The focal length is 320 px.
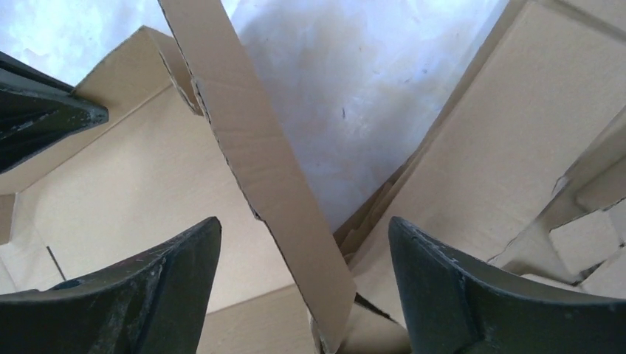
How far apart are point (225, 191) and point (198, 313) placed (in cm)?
13.9

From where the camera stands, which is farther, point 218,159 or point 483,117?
point 218,159

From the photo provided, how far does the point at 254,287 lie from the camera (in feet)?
0.839

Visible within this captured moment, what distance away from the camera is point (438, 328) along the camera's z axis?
0.094 m

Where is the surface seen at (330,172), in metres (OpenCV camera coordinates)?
(0.012, -0.004, 0.223)

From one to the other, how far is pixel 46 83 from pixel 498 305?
0.832ft

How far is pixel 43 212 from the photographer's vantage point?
31.1 centimetres

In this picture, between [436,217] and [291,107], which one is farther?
[291,107]

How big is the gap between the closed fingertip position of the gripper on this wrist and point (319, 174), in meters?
0.080

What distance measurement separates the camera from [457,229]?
17.7 centimetres

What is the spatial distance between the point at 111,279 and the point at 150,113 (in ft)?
0.697

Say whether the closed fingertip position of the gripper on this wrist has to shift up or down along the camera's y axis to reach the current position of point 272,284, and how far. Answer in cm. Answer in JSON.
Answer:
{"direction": "down", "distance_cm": 6.2}

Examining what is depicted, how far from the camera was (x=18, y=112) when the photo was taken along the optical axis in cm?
17.9

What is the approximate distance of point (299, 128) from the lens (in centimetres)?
22.4

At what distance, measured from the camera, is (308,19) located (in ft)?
0.687

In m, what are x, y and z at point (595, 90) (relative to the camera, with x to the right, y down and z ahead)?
(0.134, -0.042, 0.149)

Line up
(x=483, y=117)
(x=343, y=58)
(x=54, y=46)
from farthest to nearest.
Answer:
1. (x=54, y=46)
2. (x=343, y=58)
3. (x=483, y=117)

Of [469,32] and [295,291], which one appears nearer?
[469,32]

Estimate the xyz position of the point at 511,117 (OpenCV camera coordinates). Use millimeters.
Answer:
(102, -32, 163)

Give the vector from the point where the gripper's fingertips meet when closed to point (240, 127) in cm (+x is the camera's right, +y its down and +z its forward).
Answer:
(-2.7, -4.2, -1.4)

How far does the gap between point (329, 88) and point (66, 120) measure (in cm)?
17.3

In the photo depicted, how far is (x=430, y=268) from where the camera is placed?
0.100 meters

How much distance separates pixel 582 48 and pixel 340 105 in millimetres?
128

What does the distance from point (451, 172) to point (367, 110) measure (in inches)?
2.64

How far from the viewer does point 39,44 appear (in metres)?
0.276

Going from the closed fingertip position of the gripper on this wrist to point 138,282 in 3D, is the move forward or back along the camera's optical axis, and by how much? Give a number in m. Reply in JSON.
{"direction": "back", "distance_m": 0.071}

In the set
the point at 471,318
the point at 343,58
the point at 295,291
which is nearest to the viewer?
the point at 471,318
